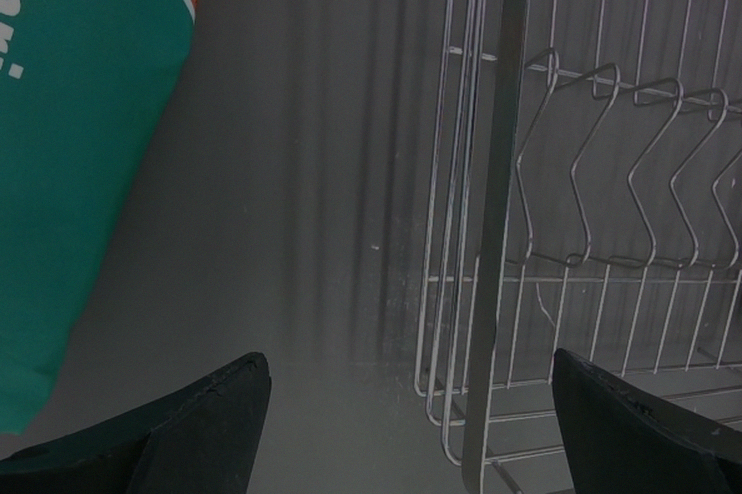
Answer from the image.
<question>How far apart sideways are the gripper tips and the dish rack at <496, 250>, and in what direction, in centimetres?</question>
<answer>2.9 cm to the right, roughly.</answer>
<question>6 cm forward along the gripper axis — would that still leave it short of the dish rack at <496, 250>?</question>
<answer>no</answer>
